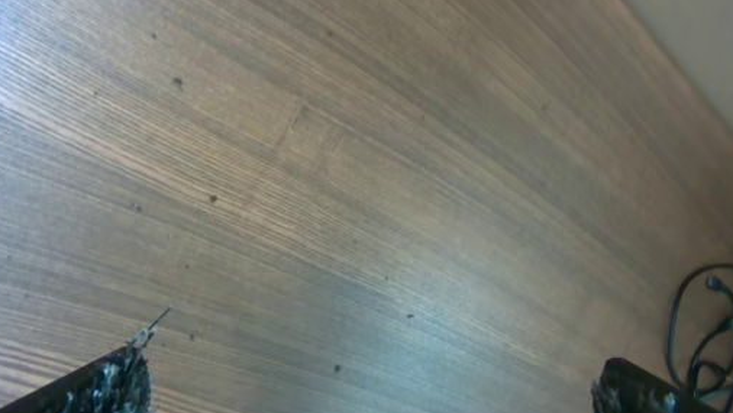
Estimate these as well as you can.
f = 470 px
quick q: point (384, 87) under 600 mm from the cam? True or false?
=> true
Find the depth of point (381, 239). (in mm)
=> Depth: 389 mm.
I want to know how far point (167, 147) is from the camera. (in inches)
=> Looks like 12 in.
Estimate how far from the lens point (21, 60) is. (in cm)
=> Somewhere near 28 cm.
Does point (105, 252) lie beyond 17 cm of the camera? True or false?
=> true
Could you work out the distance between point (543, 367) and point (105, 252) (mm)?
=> approx 424 mm
